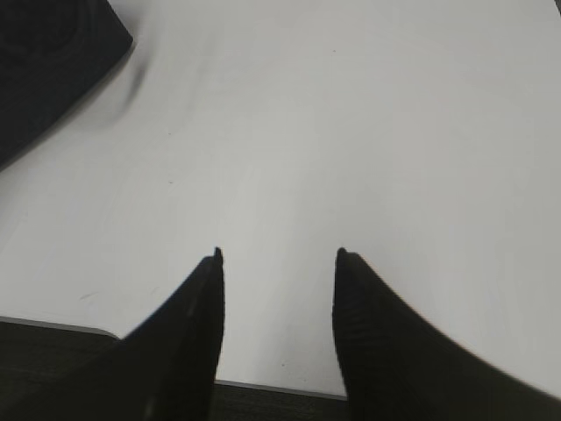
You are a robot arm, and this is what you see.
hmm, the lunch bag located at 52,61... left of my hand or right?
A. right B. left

B

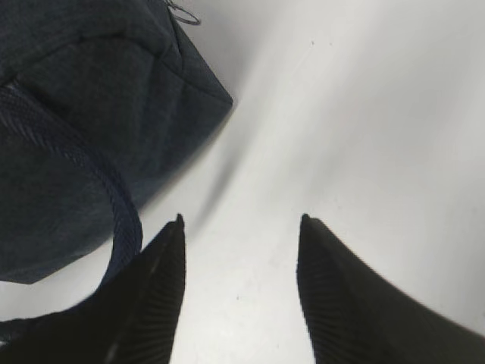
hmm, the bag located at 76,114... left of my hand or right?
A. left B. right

A

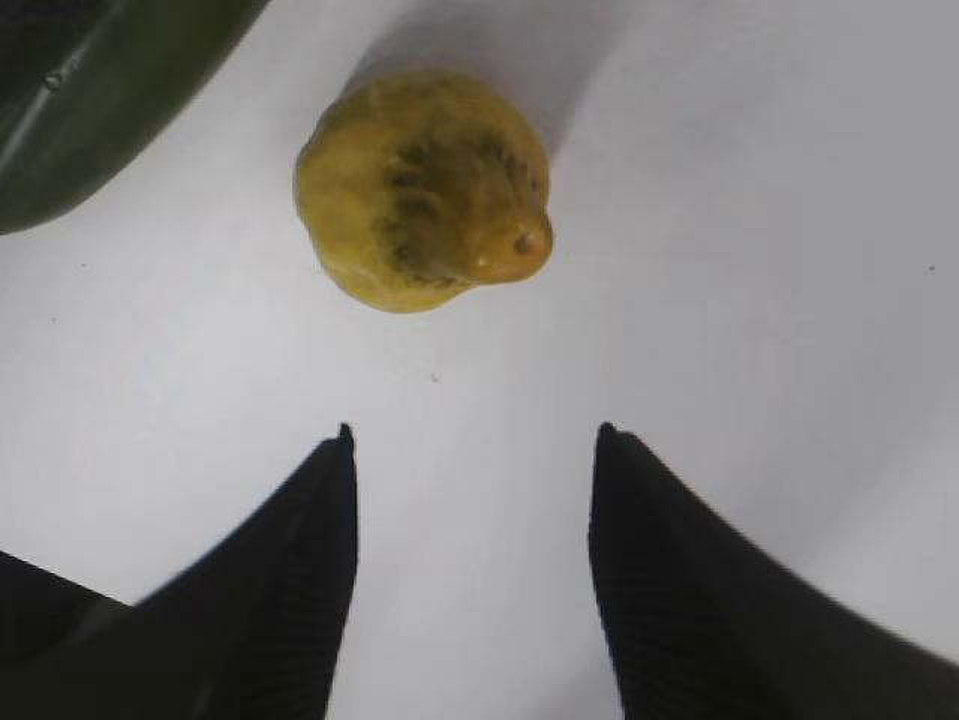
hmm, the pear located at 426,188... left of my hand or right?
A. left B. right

A

